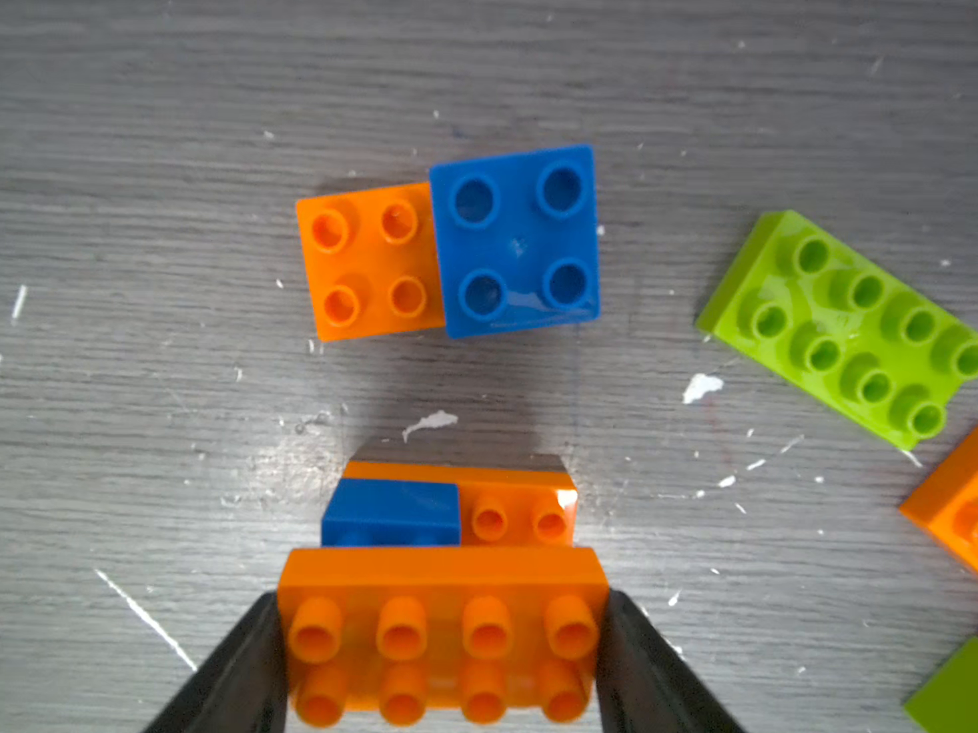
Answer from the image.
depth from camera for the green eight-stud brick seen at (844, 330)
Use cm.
~10.7 centimeters.
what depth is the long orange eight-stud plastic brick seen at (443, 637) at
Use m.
~0.084 meters.
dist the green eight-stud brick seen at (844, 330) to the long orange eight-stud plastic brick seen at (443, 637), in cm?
~11.3 centimeters.
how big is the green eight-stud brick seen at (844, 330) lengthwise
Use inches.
~2.5 inches.
